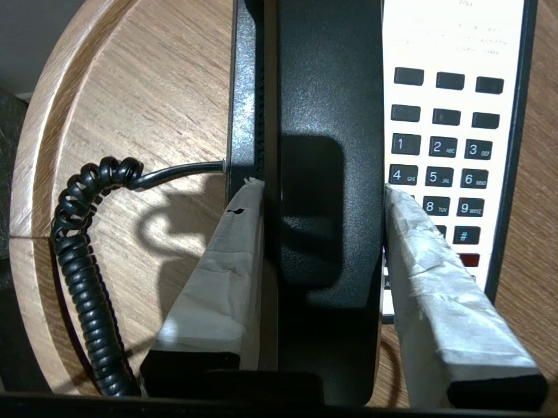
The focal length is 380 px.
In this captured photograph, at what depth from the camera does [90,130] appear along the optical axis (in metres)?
0.215

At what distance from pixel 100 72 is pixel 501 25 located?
8.64 inches

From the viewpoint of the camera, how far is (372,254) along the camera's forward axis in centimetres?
9.4

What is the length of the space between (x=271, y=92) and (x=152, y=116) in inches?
5.86

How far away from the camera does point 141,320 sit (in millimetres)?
217

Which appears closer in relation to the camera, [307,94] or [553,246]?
[307,94]

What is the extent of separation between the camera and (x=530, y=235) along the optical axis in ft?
0.856

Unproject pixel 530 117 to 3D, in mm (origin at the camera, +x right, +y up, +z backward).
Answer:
(177, 65, -261)

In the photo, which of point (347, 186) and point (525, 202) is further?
point (525, 202)

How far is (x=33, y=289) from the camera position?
202 mm

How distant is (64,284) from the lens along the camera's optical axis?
0.682 feet

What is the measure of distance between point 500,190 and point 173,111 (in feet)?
0.622

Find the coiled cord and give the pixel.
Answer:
[82, 273]

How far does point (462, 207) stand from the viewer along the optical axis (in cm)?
20.3

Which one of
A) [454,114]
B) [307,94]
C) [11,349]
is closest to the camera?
[307,94]

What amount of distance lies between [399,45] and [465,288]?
161mm

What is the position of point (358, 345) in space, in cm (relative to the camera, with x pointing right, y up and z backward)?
(2.1, -3.6, -9.7)

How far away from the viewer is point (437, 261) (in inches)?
2.87
